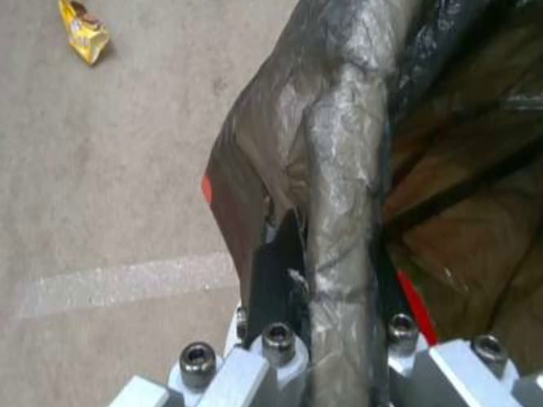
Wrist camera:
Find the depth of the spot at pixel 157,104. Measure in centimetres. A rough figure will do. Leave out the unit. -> 72
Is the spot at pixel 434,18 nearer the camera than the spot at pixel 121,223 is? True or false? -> true
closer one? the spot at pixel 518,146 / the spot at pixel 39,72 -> spot at pixel 518,146
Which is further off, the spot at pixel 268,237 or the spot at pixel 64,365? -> spot at pixel 64,365
